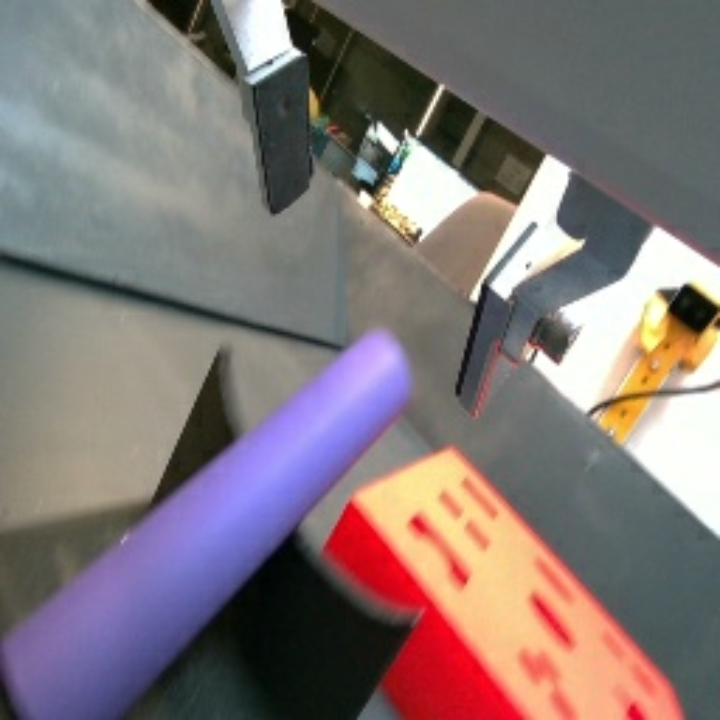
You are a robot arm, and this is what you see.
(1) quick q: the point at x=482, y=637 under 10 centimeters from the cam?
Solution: No
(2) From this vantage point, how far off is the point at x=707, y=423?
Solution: 53 centimeters
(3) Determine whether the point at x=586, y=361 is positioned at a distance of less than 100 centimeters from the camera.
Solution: Yes
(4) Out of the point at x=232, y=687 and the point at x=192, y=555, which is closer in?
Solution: The point at x=192, y=555
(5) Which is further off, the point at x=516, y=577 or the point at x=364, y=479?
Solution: The point at x=364, y=479
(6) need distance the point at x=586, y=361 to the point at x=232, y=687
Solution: 57 centimeters
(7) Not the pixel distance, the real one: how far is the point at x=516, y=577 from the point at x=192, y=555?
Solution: 25 centimeters
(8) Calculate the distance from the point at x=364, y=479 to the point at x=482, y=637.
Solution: 18 centimeters
